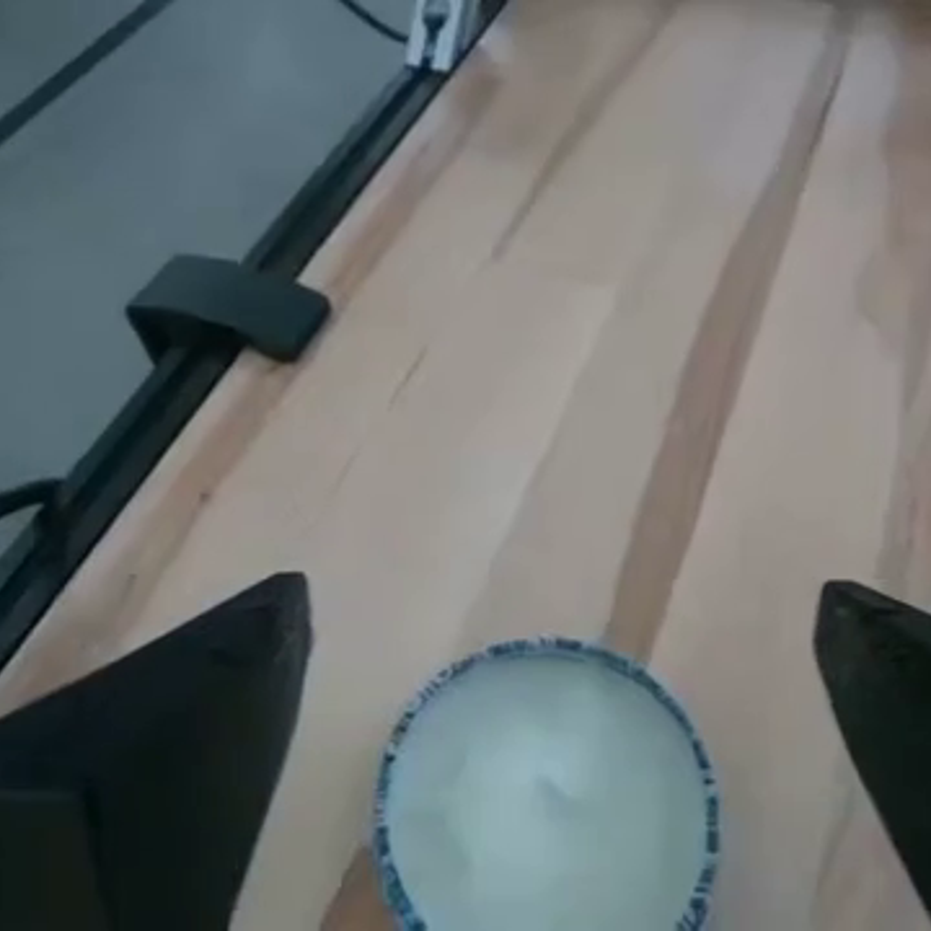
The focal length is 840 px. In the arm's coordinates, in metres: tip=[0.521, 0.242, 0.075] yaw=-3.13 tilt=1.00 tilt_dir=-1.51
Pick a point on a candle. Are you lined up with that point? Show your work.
Candle: at (546, 774)
Spot straight below the gripper: (563, 798)
Error right in the image ≈ -0.004 m
Error up in the image ≈ 0.005 m
Image right, in the arm's axes = (cos(yaw), sin(yaw)) = (cos(-3.13), sin(-3.13)) = (-1.000, -0.012)
Image up, in the arm's axes = (-sin(yaw), cos(yaw)) = (0.012, -1.000)
Move = error right * image right + error up * image up = -0.004 * (-1.000, -0.012) + 0.005 * (0.012, -1.000) = (0.004, -0.005) m
New position = tip + move = (0.521, 0.242) + (0.004, -0.005) = (0.525, 0.237) m
Length of the move = sqrt(0.004^2 + (-0.005)^2) = 0.006 m
Lined up (within 0.02 m)? 0.006 < 0.02, so yes
